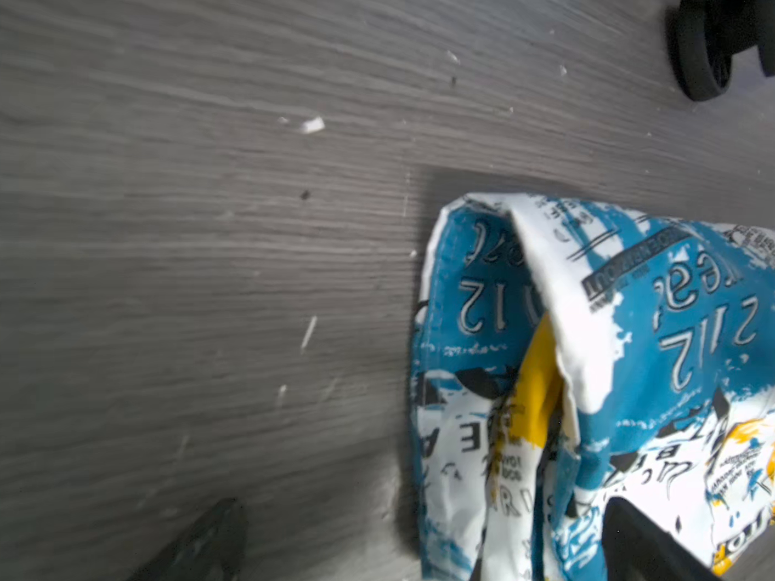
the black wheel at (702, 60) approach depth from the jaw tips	0.172m.
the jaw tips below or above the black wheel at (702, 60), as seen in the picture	Below.
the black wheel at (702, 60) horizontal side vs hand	Right.
